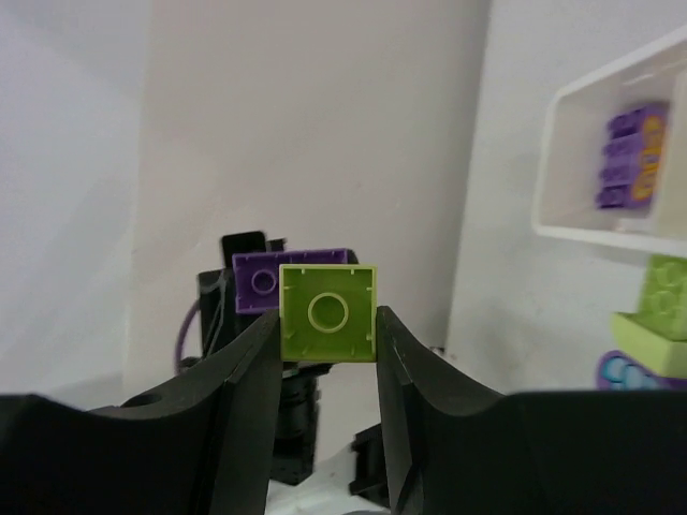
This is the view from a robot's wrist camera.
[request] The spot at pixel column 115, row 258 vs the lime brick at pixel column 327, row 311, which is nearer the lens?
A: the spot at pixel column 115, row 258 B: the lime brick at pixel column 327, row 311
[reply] B
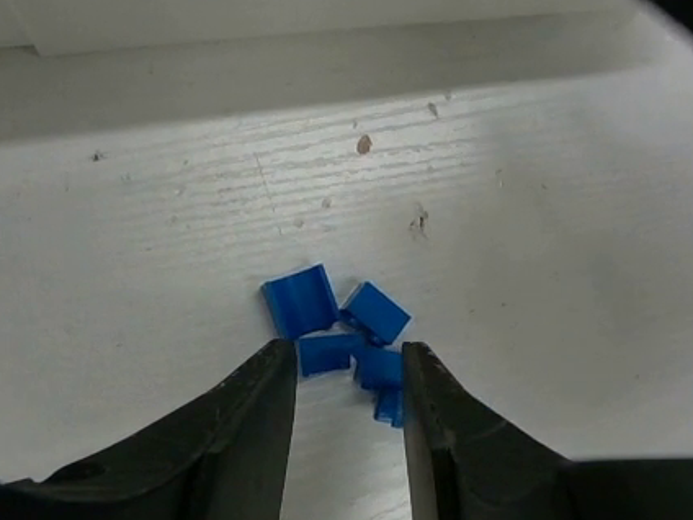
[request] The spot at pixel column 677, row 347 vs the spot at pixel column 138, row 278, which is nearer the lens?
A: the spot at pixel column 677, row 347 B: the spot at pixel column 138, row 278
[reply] B
